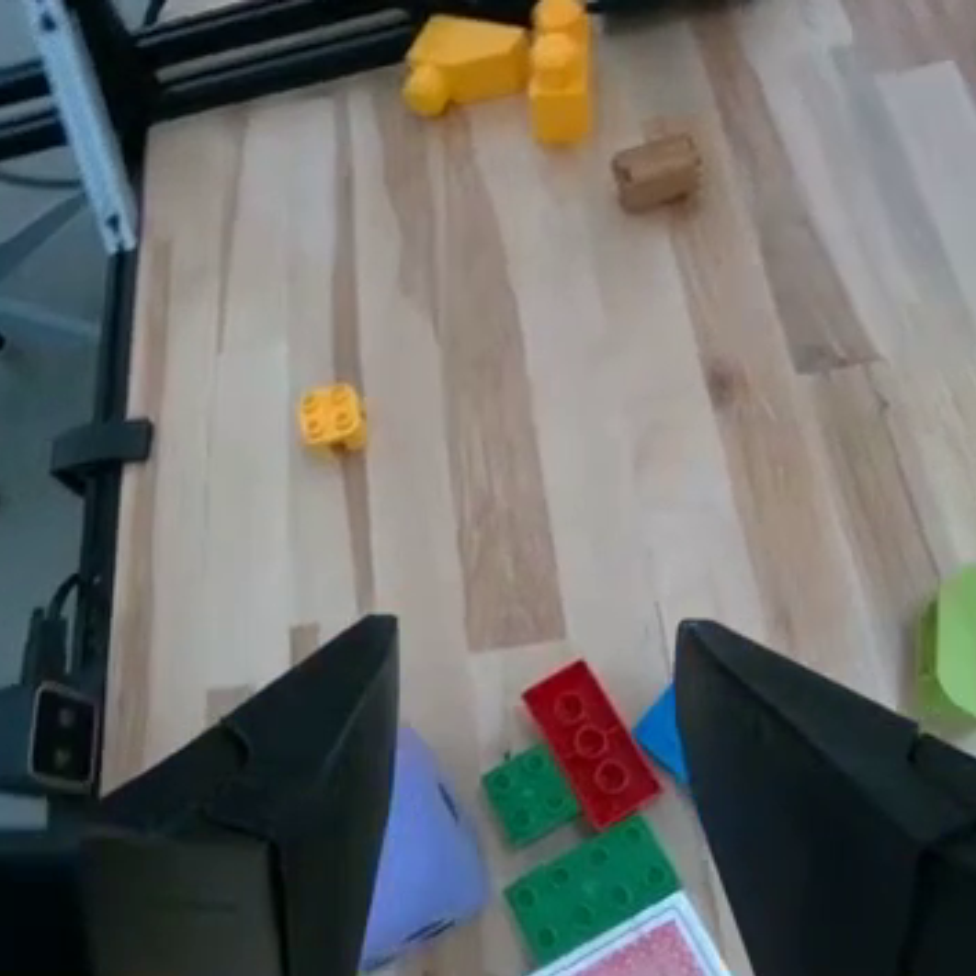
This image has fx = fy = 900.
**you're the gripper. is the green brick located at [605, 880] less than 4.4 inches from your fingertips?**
No.

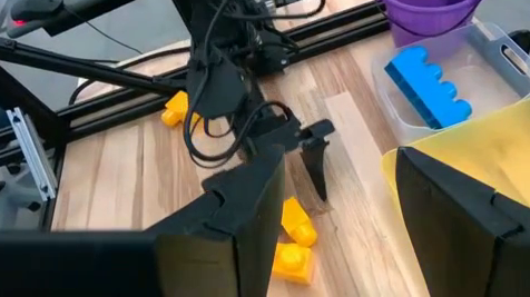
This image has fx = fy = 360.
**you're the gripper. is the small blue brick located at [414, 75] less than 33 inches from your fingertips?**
Yes.

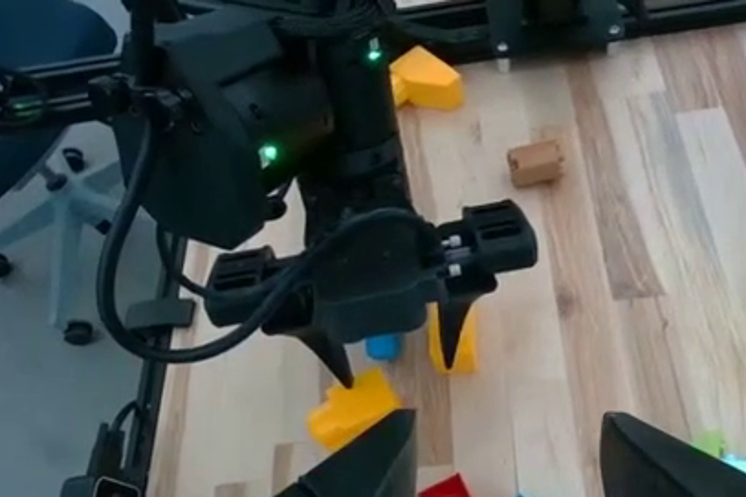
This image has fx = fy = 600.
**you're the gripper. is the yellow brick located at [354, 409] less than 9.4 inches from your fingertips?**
No.

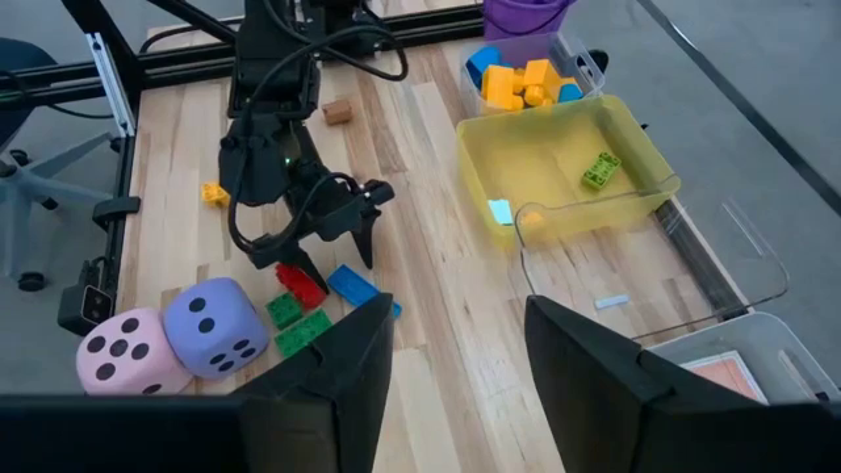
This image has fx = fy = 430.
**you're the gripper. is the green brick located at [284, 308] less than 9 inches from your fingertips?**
No.

